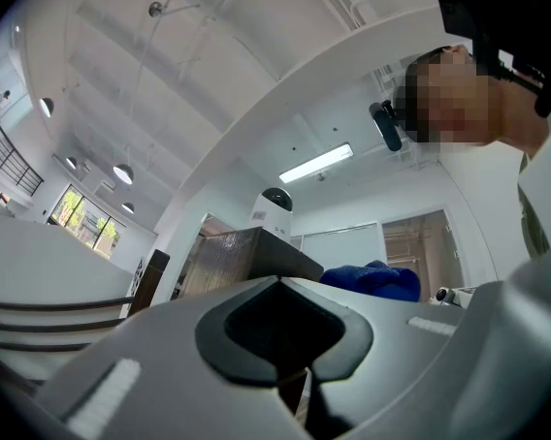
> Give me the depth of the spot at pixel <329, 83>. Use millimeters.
575 mm
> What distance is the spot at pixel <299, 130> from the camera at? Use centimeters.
232.4 cm
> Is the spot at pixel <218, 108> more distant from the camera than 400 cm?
No
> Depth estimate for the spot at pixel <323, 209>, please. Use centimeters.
273.9 cm
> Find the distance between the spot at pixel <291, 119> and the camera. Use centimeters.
217.8 cm
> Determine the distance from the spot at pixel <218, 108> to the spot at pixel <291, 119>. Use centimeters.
125.0 cm
